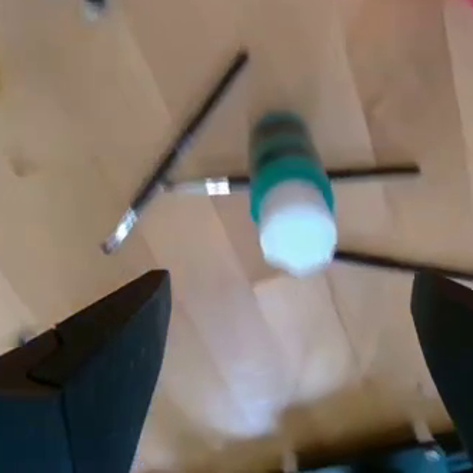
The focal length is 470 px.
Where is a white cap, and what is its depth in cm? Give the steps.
Location: (297, 227)
Edges: (259, 228), (335, 228)
Size in pixels = 335 - 259 = 76 px
True size ≈ 2.6 cm
Distance = focal length × true size / size in pixels = 470 × 2.6 / 76 = 16.1 cm
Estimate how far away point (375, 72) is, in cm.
23.3
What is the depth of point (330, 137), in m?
0.25
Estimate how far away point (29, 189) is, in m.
0.26
